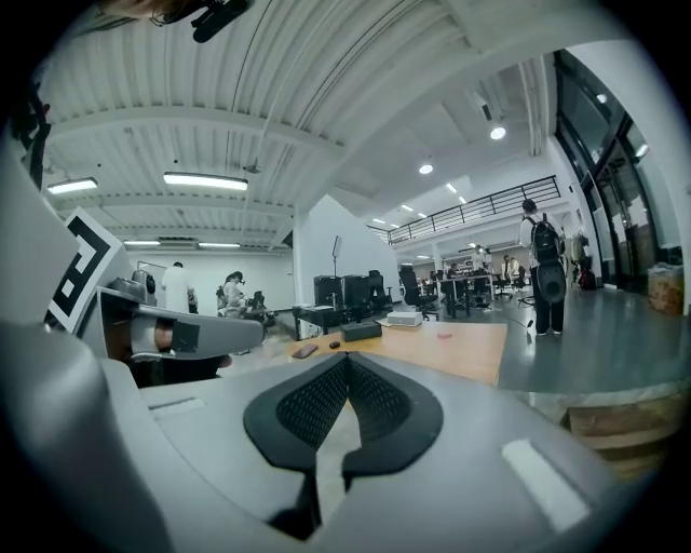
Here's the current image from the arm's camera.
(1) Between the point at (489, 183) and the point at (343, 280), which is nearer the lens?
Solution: the point at (343, 280)
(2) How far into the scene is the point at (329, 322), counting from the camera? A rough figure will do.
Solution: approximately 5ft
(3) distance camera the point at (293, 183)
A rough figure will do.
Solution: approximately 8ft
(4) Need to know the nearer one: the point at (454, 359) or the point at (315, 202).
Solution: the point at (454, 359)
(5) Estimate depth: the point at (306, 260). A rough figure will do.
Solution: approximately 10ft
